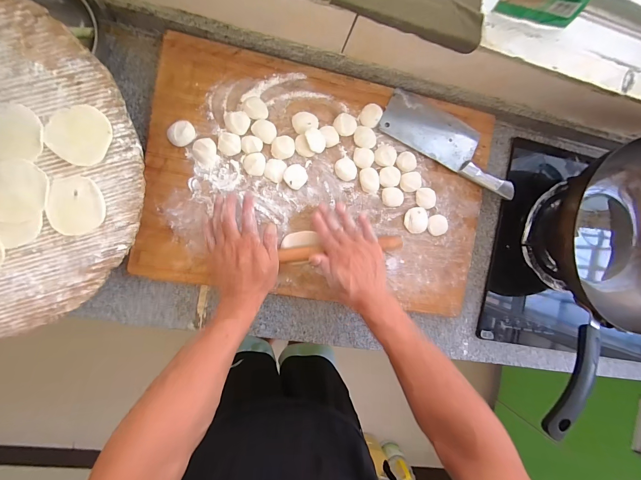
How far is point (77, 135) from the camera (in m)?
0.359
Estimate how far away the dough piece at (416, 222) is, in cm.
53.6
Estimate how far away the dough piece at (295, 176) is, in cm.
49.9
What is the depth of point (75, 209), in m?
0.363
